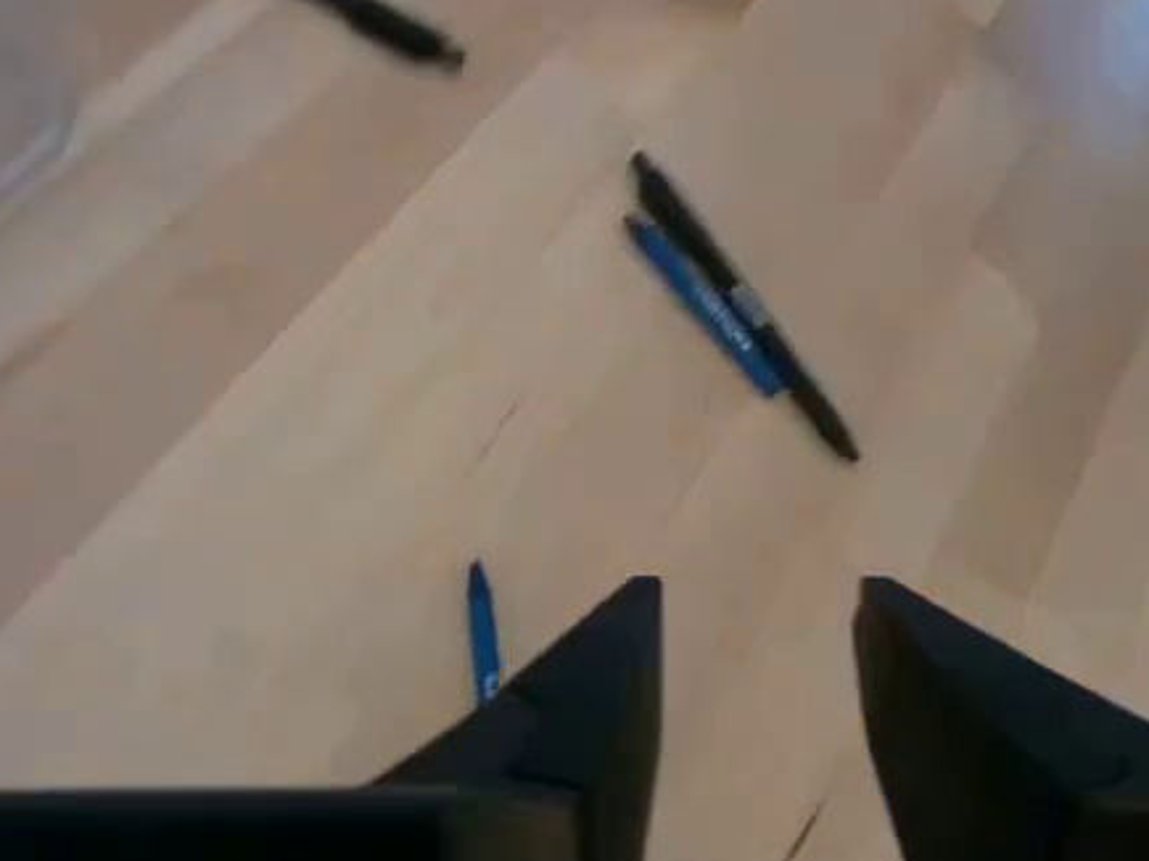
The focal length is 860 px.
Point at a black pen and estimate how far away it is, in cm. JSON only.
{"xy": [664, 204], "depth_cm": 32.9}
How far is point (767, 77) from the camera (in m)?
0.37
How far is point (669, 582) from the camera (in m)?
0.30
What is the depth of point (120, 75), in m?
0.28
